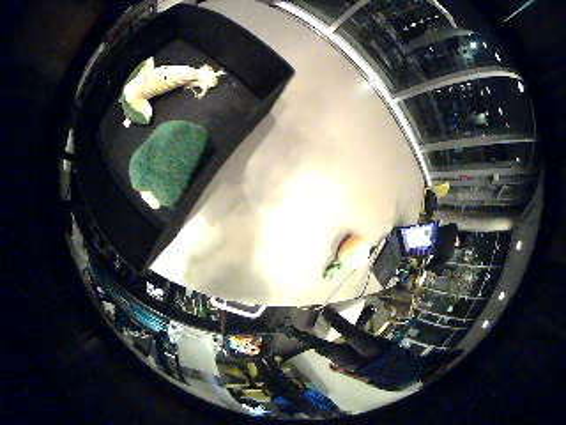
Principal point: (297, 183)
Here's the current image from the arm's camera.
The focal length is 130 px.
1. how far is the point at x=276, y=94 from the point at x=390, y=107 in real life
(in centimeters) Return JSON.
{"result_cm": 195.4}
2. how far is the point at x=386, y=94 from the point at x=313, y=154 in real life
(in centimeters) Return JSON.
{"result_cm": 183.4}
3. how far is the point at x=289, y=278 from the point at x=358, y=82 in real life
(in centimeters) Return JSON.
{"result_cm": 78.0}
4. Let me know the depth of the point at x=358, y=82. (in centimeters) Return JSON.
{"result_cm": 48.4}
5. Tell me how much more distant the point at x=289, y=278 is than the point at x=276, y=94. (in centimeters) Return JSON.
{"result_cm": 12.6}
